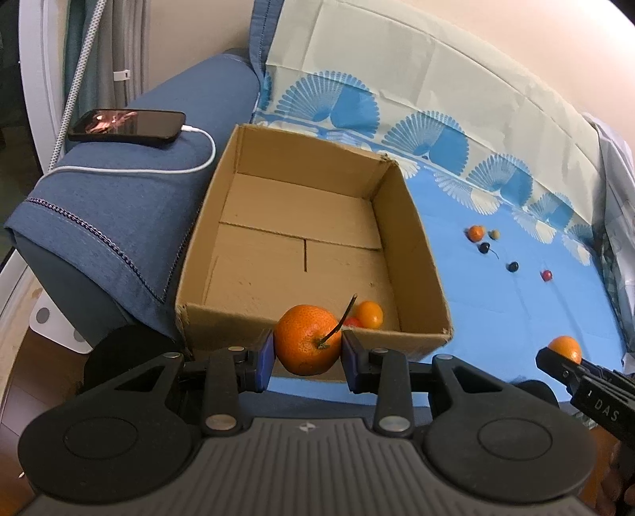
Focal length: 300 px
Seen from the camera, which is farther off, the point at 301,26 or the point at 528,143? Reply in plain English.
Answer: Comparing the point at 528,143 and the point at 301,26, the more distant object is the point at 528,143.
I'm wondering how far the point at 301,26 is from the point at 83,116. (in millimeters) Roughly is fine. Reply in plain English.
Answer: A straight line from the point at 83,116 to the point at 301,26 would be 557 mm long.
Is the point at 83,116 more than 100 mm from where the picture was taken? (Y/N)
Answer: Y
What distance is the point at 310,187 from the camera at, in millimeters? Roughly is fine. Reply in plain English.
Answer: Judging by eye, the point at 310,187 is 540 mm from the camera.
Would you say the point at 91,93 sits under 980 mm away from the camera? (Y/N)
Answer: Y
